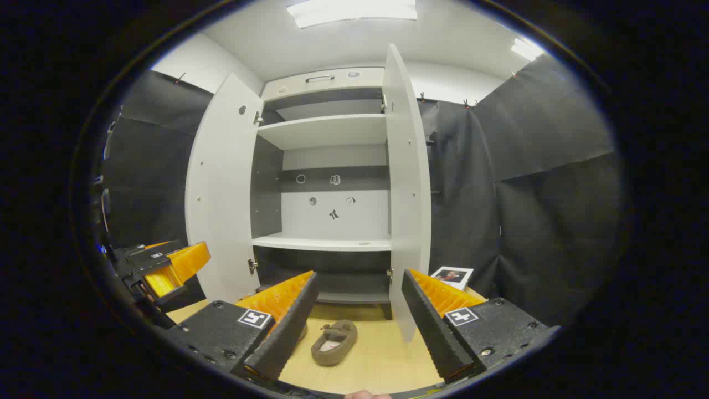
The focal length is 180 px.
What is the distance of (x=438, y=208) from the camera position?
1.00 meters

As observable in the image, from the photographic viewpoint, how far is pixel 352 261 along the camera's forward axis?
0.72 metres

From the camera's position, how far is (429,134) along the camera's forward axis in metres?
1.01

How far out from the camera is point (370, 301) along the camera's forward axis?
449 mm

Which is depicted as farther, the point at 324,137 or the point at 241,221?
the point at 324,137

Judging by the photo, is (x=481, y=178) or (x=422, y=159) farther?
(x=481, y=178)

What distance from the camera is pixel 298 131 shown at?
585 millimetres

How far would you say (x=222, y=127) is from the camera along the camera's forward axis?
1.133 ft

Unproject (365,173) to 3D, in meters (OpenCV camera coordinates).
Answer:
(0.047, -0.150, 0.757)

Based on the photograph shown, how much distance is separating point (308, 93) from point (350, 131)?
0.24m

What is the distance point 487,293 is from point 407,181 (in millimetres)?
1372

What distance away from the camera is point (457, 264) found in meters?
0.97

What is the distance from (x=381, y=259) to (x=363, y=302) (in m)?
0.29

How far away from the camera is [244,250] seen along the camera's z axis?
466 mm

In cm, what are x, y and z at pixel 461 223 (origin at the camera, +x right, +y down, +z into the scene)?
(66.9, 13.8, 97.2)

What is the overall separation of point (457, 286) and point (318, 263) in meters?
0.60

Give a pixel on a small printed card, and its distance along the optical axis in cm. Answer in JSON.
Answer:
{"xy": [453, 275], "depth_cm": 66.2}

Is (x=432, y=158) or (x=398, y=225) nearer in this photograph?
(x=398, y=225)
